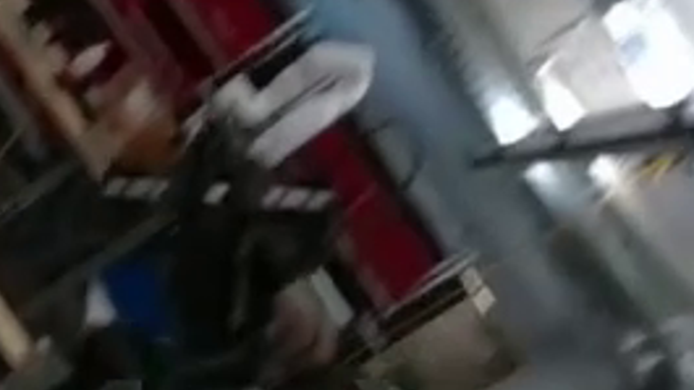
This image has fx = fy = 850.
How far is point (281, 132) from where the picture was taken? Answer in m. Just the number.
2.73
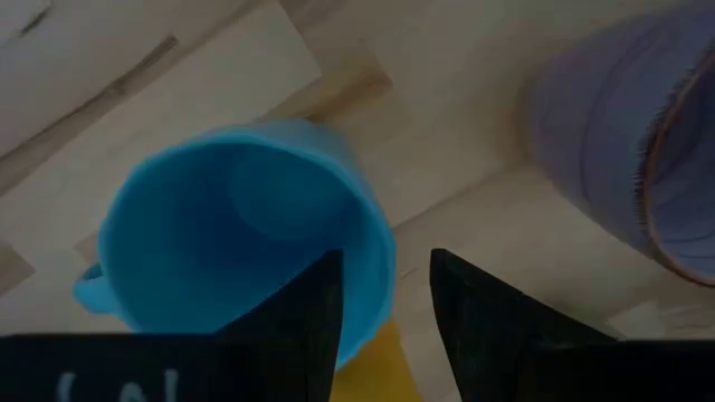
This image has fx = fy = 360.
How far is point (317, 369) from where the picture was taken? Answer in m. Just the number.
0.07
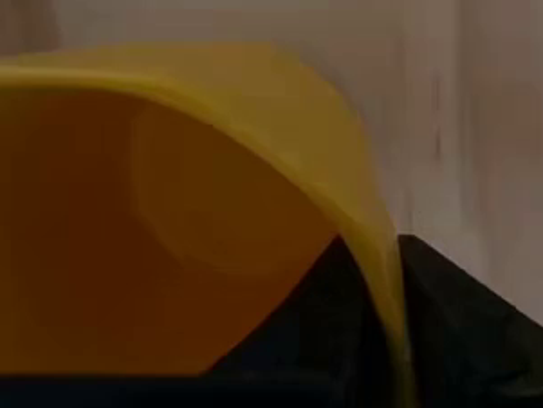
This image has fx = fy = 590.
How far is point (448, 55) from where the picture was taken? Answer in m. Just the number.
0.15
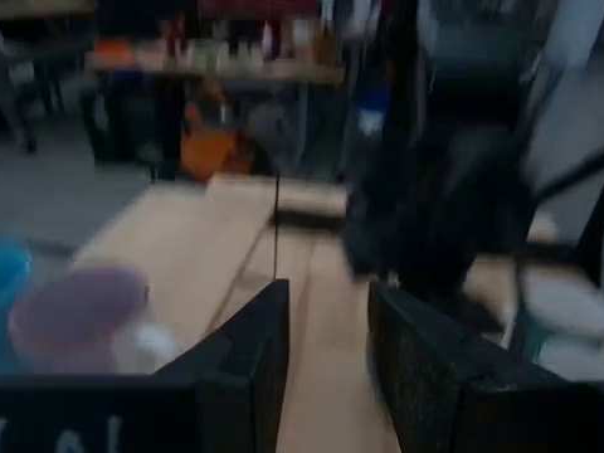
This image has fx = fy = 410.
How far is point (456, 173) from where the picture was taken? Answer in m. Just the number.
0.26
